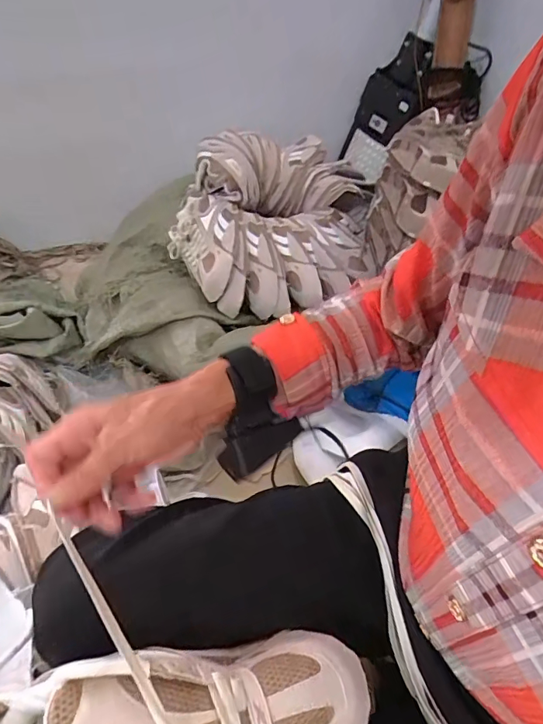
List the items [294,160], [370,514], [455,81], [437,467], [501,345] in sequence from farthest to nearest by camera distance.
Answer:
[455,81] > [294,160] > [370,514] > [437,467] > [501,345]

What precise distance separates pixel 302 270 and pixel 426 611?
651 mm

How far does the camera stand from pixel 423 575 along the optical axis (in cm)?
28.0

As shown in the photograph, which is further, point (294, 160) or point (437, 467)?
point (294, 160)

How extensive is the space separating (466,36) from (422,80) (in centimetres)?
13.7

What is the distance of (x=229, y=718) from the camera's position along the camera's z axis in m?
0.28

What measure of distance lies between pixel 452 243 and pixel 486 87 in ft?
3.75

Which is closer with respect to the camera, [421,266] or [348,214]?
[421,266]

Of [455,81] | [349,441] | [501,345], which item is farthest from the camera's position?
[455,81]

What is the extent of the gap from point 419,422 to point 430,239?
0.12m

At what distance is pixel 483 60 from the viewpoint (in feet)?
3.62

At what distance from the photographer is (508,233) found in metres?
0.20

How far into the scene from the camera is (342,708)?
0.29m

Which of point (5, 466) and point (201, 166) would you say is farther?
point (201, 166)

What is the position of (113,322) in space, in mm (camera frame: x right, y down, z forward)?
(-309, -77, 875)

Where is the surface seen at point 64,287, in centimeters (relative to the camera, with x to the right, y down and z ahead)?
(-57.4, -20.8, 124.1)

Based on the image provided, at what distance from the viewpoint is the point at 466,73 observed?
109.6 centimetres

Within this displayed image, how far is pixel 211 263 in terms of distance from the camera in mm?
826

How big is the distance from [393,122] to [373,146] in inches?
3.20

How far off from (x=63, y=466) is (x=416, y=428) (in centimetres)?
22.8

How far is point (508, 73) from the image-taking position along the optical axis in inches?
44.96

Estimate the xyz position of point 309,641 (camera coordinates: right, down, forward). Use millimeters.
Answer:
(28, 205, 327)

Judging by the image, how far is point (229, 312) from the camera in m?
0.84
